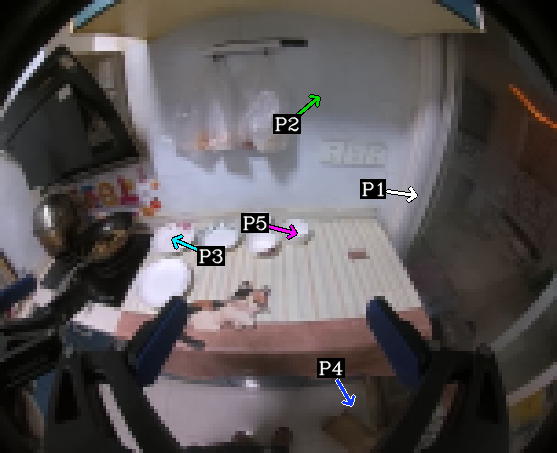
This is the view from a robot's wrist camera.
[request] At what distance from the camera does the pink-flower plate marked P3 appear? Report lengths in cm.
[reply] 85.1 cm.
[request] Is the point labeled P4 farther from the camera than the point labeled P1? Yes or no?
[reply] Yes.
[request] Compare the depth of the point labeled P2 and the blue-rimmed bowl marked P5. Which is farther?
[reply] The blue-rimmed bowl marked P5.
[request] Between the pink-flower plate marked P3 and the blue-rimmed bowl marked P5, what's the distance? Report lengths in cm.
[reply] 52.0 cm.
